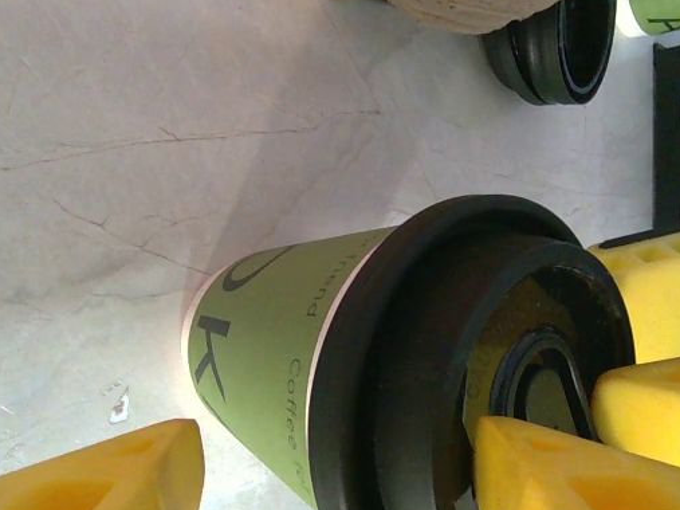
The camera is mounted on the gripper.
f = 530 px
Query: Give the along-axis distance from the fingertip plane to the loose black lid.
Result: Approx. 19.5 centimetres
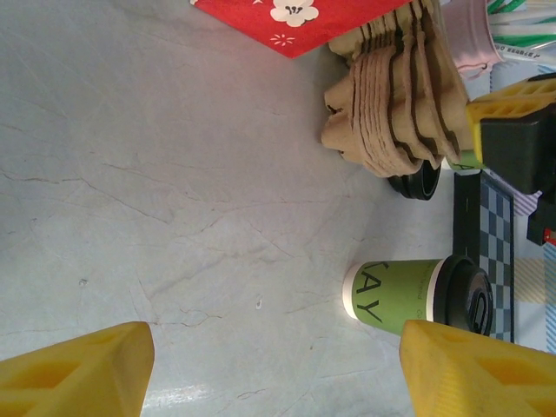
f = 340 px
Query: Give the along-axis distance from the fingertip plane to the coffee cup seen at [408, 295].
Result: Approx. 16.4 centimetres
